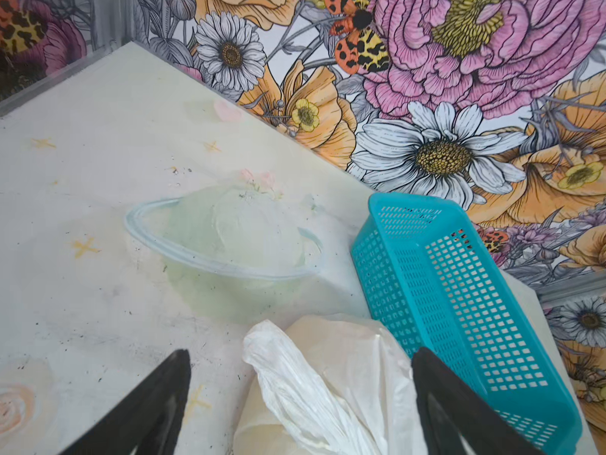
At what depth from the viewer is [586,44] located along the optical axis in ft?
1.158

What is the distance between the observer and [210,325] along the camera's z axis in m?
0.294

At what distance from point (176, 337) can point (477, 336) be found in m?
0.487

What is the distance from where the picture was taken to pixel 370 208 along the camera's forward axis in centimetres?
36.0

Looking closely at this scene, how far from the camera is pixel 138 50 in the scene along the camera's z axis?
43.2 cm

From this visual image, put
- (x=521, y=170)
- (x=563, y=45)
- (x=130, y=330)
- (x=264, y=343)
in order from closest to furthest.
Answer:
(x=264, y=343) < (x=130, y=330) < (x=563, y=45) < (x=521, y=170)

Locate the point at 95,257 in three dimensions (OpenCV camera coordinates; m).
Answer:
(-0.220, 0.029, 0.271)

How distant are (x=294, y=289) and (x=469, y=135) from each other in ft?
1.381

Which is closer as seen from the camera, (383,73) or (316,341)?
(316,341)

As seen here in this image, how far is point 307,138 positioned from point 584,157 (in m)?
0.517

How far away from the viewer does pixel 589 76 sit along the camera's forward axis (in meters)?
0.378

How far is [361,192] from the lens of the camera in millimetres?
553

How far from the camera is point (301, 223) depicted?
42.9 cm

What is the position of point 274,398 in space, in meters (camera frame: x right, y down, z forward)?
(-0.022, 0.125, 0.205)

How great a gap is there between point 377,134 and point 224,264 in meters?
0.378

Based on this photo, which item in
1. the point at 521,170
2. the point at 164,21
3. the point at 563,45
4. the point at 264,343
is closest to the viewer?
the point at 264,343

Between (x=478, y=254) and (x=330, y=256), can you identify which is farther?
(x=478, y=254)

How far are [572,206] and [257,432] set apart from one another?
2.354 ft

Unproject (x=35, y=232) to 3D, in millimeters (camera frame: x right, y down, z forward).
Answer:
(-269, 5, 256)

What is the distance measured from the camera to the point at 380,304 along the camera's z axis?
377 millimetres

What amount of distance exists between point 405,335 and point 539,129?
42.3 cm

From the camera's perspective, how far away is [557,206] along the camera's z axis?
54.8cm

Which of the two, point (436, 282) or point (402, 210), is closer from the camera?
point (402, 210)
